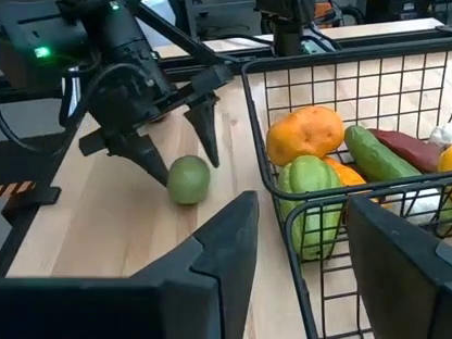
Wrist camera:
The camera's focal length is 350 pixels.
Input: Which side edge, left or right, would the cucumber leave the frame through if it took the longest horizontal path out?
Output: left
Input: Suppose a toy car drives from the cucumber straight to the photo's left side. Does it have to cross the middle of the photo?
Output: yes
Input: Which side of the gripper, left or right, faces toward the fruit near (x=189, y=178) in the camera image?
Output: left
